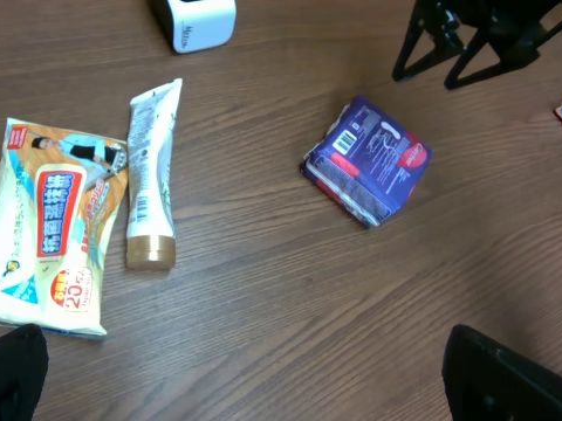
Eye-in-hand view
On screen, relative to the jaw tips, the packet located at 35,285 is higher.
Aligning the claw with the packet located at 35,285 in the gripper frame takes 7 inches left and 5 inches down.
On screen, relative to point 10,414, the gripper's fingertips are higher.
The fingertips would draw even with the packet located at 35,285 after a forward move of 8 inches.
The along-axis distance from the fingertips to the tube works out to 10 inches.
